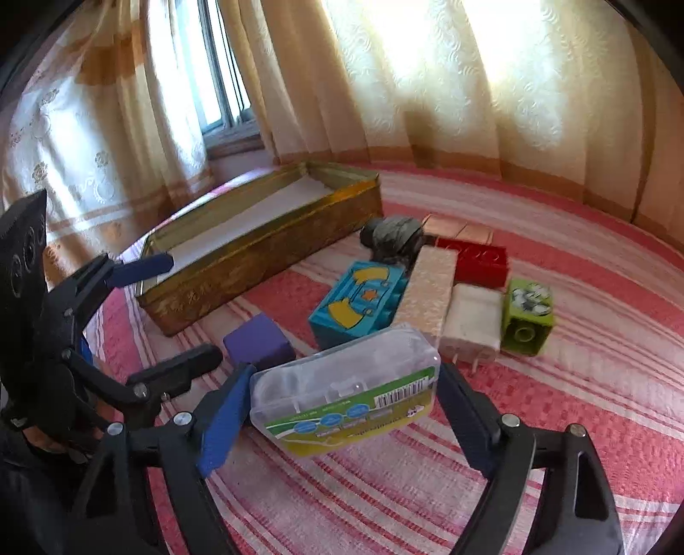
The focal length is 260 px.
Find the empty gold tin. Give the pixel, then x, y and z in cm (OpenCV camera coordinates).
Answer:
[257, 256], at (-8.0, -3.4, 22.8)

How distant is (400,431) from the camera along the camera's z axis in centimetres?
12.3

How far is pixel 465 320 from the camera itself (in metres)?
0.145

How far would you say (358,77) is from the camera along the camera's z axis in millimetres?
340

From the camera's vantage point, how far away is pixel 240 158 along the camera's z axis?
779 mm

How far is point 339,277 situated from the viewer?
0.228 m

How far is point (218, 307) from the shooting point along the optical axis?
22.8cm

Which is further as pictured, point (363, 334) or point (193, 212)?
point (193, 212)

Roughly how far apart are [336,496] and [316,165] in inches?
16.20

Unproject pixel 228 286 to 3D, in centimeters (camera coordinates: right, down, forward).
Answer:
(-10.7, -0.7, 22.5)

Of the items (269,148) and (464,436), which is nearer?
(464,436)

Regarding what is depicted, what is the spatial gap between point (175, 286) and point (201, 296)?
1.06 inches

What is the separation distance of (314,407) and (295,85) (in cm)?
59.3

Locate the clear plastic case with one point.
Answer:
(346, 397)

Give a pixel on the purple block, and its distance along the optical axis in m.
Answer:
[259,342], 0.163 m

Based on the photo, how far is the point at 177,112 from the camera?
0.657 metres

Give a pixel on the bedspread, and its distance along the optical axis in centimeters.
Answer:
(556, 406), 10.7 centimeters

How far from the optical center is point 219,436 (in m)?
0.071

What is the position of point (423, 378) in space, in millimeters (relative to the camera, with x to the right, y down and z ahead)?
(32, 33, 98)

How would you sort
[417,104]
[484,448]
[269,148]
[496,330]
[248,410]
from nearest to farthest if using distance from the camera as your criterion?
[484,448], [248,410], [496,330], [417,104], [269,148]

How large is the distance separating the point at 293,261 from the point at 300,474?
192 mm
